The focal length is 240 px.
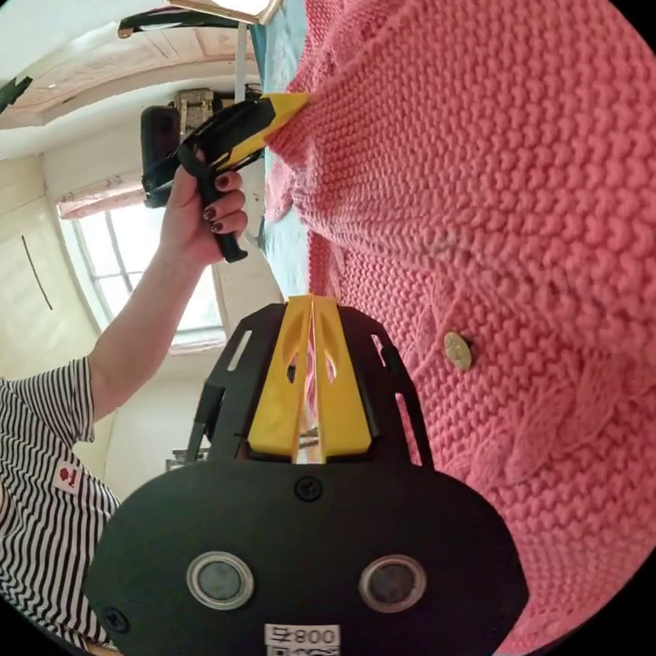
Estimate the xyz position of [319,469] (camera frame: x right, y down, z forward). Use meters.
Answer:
(-0.001, 0.034, 0.052)

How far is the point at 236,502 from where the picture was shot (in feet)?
0.143

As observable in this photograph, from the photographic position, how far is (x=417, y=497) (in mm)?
47

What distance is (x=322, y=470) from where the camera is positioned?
0.052m

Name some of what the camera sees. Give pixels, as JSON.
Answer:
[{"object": "gold button", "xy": [457, 350]}]

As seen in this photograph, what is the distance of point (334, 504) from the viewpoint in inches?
1.80

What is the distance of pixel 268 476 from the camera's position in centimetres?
4.9

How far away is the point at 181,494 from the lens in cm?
4.2

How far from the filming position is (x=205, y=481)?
0.150 feet

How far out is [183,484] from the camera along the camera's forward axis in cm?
4.4
